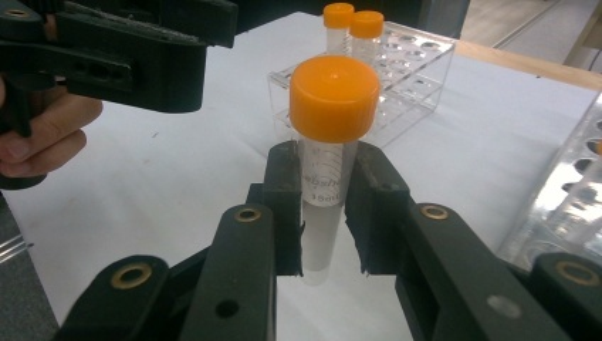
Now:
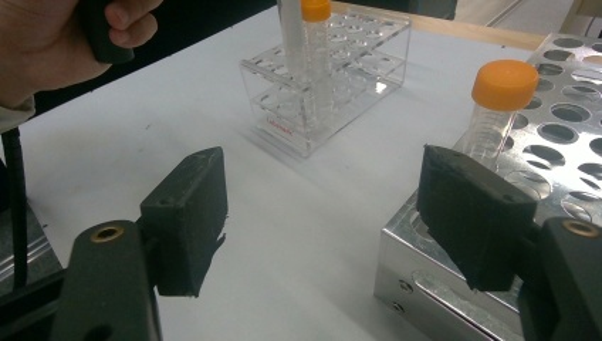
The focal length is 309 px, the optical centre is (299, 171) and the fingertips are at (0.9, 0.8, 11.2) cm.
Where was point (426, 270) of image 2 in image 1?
out of view
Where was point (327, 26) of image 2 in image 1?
[373, 43]
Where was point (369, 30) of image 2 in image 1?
[409, 50]
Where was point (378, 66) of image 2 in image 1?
[413, 88]
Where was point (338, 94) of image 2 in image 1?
[374, 117]
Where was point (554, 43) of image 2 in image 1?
out of view
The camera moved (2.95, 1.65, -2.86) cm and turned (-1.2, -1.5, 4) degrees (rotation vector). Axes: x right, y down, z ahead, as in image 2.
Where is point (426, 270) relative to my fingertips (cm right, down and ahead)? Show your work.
Same point in image 1: out of view, so can't triangulate
Depth ≈ 13.5 cm
Right of the camera = (x - centre x) · depth / focal length = (426 - 299) · 13.5 / 309 = 5.5 cm
Down from the camera = (y - centre y) · depth / focal length = (270 - 171) · 13.5 / 309 = 4.3 cm
From the fingertips = (right, down, depth) - fingertips = (5.5, 4.3, 13.5) - (0.9, 0.8, 11.2) = (4.6, 3.5, 2.3) cm
Between the fingers? no
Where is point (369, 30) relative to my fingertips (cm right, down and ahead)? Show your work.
Same point in image 1: (409, 50)
Lens distortion: small
Corrected for the turn = (409, 50) rotated by (1.2, 1.5, -4) degrees = (410, 33)
Disparity in x = 410 - 369 = 41 px
Pixels from centre = 410 - 299 = 111 px
Depth = (focal length · move right - pixels from centre · move ahead) / disparity = (309 · 2.95 - 111 · (-2.86)) / 41 = (911.55 - (-317.46)) / 41 = 1229.01 / 41 = 30.0 cm
Right of the camera = (x - centre x) · depth / focal length = (369 - 299) · 30.0 / 309 = 6.8 cm
Down from the camera = (y - centre y) · depth / focal length = (30 - 171) · 30.0 / 309 = -13.7 cm
From the fingertips = (right, down, depth) - fingertips = (6.8, -13.7, 30.0) - (0.9, 0.8, 11.2) = (5.9, -14.5, 18.8) cm
Between the fingers? no
